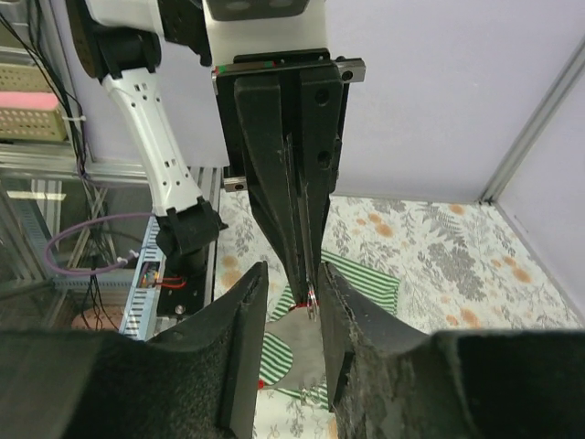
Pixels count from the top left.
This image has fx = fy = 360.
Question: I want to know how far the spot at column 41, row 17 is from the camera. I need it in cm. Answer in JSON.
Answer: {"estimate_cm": 58.9}

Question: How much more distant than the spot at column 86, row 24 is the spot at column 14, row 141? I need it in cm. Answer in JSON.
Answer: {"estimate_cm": 39.9}

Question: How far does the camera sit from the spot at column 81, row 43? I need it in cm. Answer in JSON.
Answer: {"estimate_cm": 42.6}

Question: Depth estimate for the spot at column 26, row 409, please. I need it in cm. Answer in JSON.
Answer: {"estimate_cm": 3.0}

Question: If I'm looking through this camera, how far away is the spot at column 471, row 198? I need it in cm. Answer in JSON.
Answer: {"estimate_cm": 99.8}

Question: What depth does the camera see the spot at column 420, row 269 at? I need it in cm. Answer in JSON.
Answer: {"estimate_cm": 71.9}

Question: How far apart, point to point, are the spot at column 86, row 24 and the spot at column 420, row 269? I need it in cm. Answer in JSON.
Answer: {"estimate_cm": 66.5}

